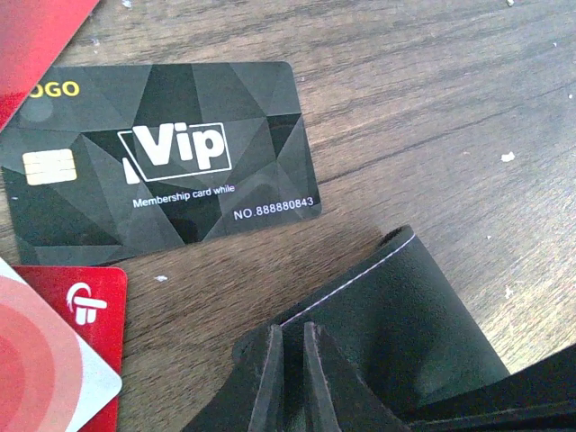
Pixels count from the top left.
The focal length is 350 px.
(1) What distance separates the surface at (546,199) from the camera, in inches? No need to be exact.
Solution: 6in
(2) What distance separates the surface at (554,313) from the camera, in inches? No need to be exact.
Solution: 6in
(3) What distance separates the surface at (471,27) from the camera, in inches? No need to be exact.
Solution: 6in
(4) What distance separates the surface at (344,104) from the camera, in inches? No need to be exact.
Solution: 5in
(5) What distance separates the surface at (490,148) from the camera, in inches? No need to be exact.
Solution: 6in
